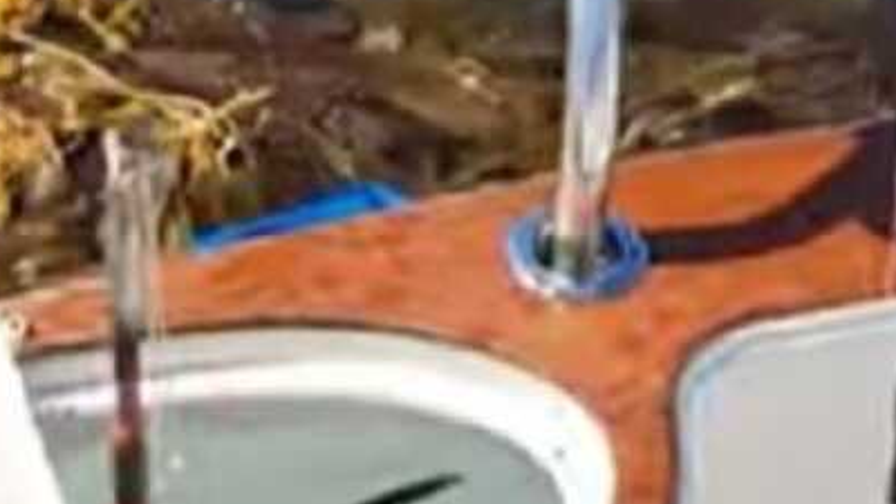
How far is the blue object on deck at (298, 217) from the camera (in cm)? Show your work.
Opposite edges: (190, 244), (404, 192)
Real size: about 34.3 cm
Size in pixels = sqrt((404 - 190)^2 + (244 - 192)^2) = 220 px
Focal length: about 3410 px
Distance = focal length * real size / size in pixels = 3410 * 34.3 / 220 = 531.6 cm
